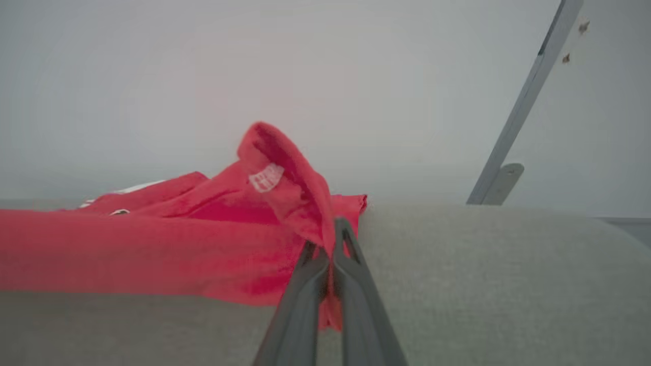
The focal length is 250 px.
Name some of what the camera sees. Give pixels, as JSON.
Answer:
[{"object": "garment", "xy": [153, 249]}, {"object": "metal bar", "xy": [529, 101]}]

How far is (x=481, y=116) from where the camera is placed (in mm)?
368

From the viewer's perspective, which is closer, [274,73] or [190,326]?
[190,326]

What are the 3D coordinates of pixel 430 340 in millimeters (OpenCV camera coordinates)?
(83, 124, 194)

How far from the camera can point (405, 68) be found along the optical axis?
31.8 cm

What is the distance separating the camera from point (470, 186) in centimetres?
47.4

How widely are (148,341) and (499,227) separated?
354 millimetres

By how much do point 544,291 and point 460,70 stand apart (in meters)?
0.264

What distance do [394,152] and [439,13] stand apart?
0.665 feet

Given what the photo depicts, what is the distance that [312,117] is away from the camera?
37.2 centimetres

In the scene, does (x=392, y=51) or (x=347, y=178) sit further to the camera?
(x=347, y=178)

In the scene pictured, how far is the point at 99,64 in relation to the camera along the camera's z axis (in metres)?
0.309

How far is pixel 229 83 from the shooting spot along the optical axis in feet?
1.091

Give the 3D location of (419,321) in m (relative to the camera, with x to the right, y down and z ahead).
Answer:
(0.078, 0.114, 0.205)

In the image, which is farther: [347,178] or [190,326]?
[347,178]

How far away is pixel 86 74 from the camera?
319 millimetres

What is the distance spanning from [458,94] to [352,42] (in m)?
0.166

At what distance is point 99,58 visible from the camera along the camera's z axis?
30.3cm
